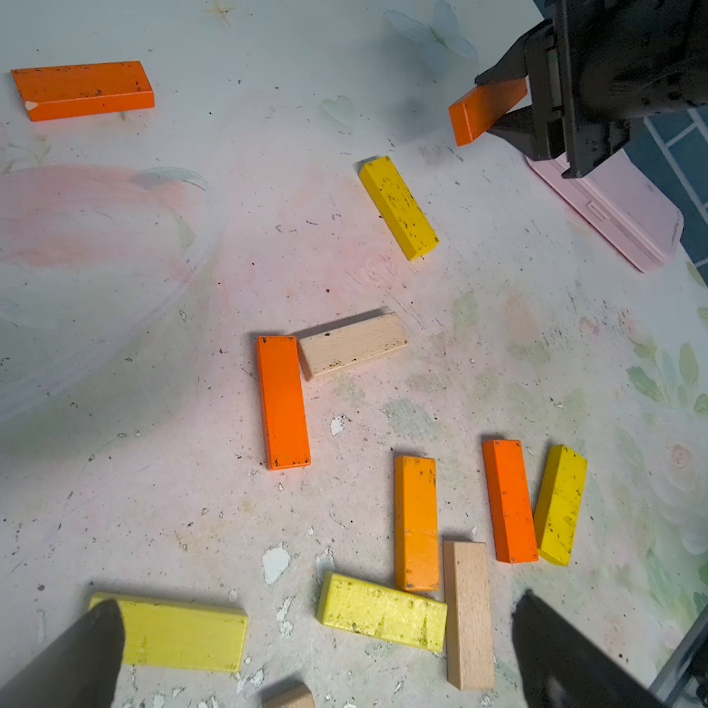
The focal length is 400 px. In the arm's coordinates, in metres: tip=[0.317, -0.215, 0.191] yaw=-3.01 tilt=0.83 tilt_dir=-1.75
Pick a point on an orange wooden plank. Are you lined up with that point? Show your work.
Orange wooden plank: at (513, 520)
Where the gripper would land, going straight down: (229, 542)
Offset right in the image ≈ 0.215 m
Offset up in the image ≈ 0.012 m
Image right, in the arm's axes = (cos(yaw), sin(yaw)) = (cos(-3.01), sin(-3.01)) = (-0.991, -0.131)
Image up, in the arm's axes = (-sin(yaw), cos(yaw)) = (0.131, -0.991)
Move = offset right × image right + offset up × image up = 0.215 × (-0.991, -0.131) + 0.012 × (0.131, -0.991) = (-0.211, -0.040) m
Goal = tip + move = (0.317, -0.215) + (-0.211, -0.040) = (0.106, -0.255) m
Distance to move = √((-0.211)² + (-0.040)²) = 0.215 m
Lined up (within 0.02 m)? 0.215 ≥ 0.02, so no
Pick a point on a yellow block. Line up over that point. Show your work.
Yellow block: at (178, 635)
Where the gripper would land, going straight down: (229, 542)
Offset right in the image ≈ -0.027 m
Offset up in the image ≈ -0.045 m
Image right, in the arm's axes = (cos(yaw), sin(yaw)) = (cos(-3.01), sin(-3.01)) = (-0.991, -0.131)
Image up, in the arm's axes = (-sin(yaw), cos(yaw)) = (0.131, -0.991)
Move = offset right × image right + offset up × image up = -0.027 × (-0.991, -0.131) + (-0.045) × (0.131, -0.991) = (0.021, 0.048) m
Goal = tip + move = (0.317, -0.215) + (0.021, 0.048) = (0.338, -0.167) m
Distance to move = √(0.021² + 0.048²) = 0.052 m
Lined up to begin with (within 0.02 m)? 0.052 ≥ 0.02, so no
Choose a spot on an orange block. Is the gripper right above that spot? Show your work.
Orange block: at (64, 92)
Where the gripper would land, going straight down: (229, 542)
Offset right in the image ≈ -0.138 m
Offset up in the image ≈ 0.285 m
Image right, in the arm's axes = (cos(yaw), sin(yaw)) = (cos(-3.01), sin(-3.01)) = (-0.991, -0.131)
Image up, in the arm's axes = (-sin(yaw), cos(yaw)) = (0.131, -0.991)
Move = offset right × image right + offset up × image up = -0.138 × (-0.991, -0.131) + 0.285 × (0.131, -0.991) = (0.174, -0.264) m
Goal = tip + move = (0.317, -0.215) + (0.174, -0.264) = (0.491, -0.479) m
Distance to move = √(0.174² + (-0.264)²) = 0.316 m
Lined up (within 0.02 m)? 0.316 ≥ 0.02, so no
